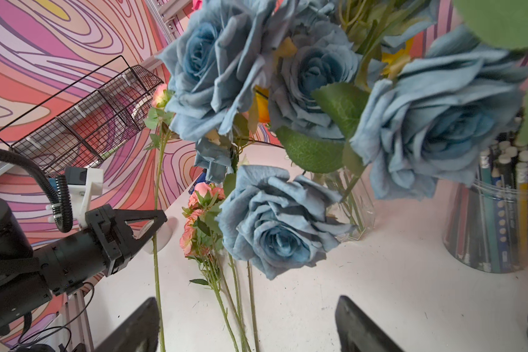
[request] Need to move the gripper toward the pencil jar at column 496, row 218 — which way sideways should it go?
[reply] Right.
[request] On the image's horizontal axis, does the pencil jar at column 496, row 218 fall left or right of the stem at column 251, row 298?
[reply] Right.
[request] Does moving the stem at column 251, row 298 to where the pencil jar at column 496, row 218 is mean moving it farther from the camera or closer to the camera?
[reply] Closer.
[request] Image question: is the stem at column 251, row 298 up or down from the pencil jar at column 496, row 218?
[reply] Down.
